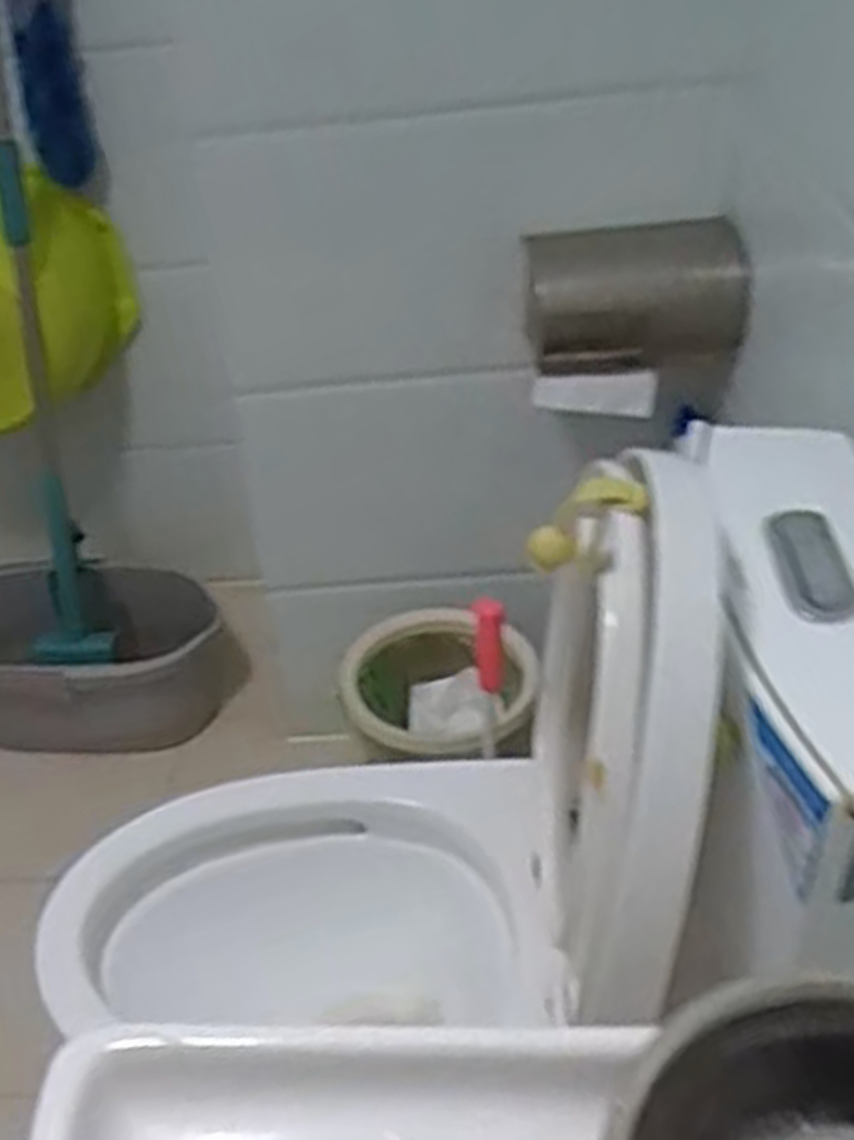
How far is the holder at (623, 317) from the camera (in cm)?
129.0
